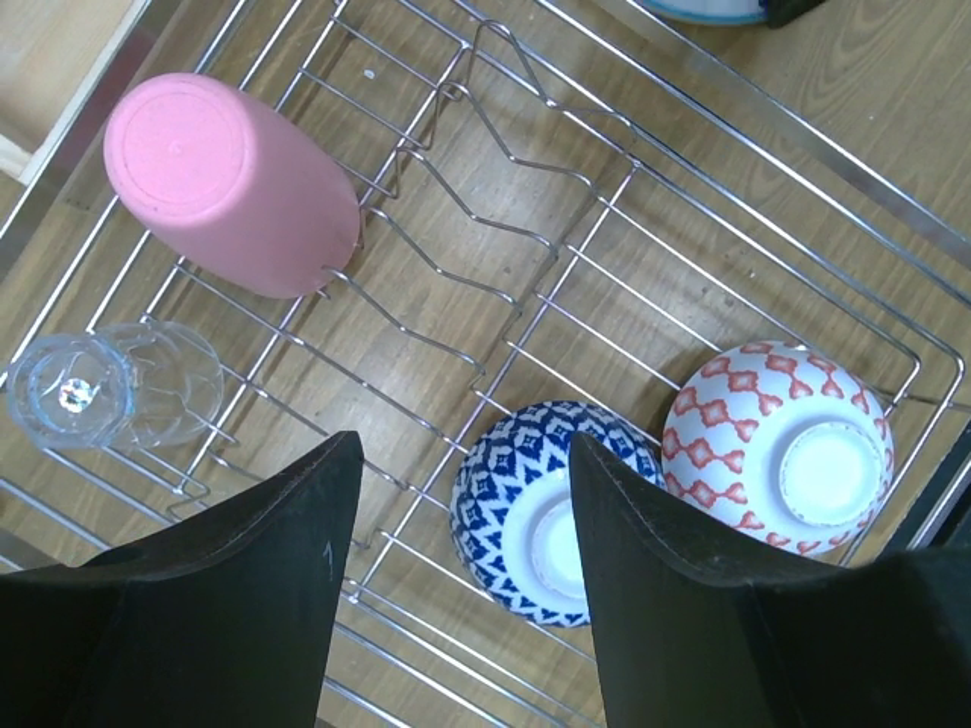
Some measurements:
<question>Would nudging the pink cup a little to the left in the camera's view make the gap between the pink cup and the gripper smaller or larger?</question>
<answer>larger</answer>
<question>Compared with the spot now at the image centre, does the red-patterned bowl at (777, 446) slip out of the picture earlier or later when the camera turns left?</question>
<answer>earlier</answer>
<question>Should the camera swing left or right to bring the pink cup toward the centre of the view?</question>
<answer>left</answer>
